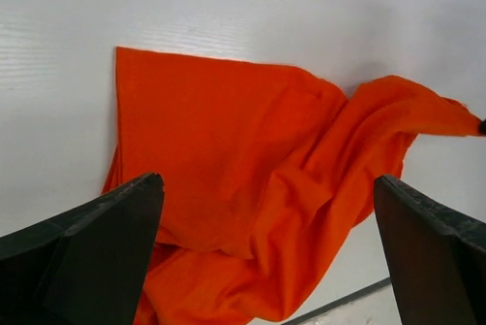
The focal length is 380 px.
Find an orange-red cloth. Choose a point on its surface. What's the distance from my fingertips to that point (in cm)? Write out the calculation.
Where the fingertips would meet: at (268, 176), depth ~ 14.9 cm
Orange-red cloth: at (268, 159), depth ~ 35.1 cm
Ahead = object depth - fingertip depth = 35.1 - 14.9 = 20.2 cm
Right of the fingertips ~ -0.8 cm
Down from the fingertips ~ 0.6 cm
Distance = sqrt(ahead**2 + right**2 + down**2) = sqrt(20.2**2 + (-0.8)**2 + 0.6**2) = 20.2 cm
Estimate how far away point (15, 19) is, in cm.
24.3
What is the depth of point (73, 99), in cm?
26.7
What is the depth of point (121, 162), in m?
0.284
